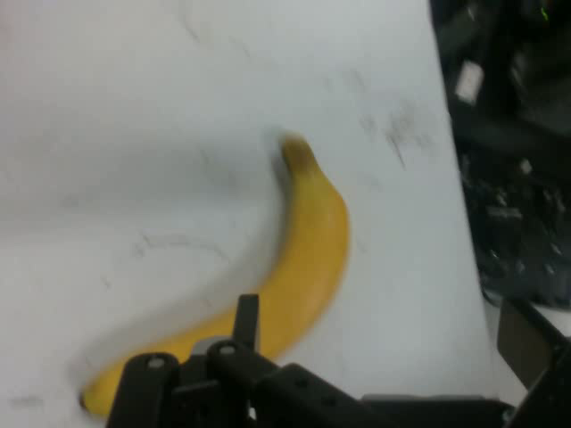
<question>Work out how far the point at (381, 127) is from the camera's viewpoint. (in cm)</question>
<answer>roughly 35.1 cm</answer>
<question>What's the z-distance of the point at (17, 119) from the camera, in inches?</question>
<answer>roughly 12.5 in</answer>
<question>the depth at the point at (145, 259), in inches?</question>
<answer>roughly 12.8 in</answer>
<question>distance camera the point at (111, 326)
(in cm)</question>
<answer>roughly 31.8 cm</answer>
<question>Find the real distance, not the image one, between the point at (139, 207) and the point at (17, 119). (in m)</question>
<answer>roughly 0.085 m</answer>
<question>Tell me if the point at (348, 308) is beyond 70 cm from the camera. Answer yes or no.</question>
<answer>no</answer>
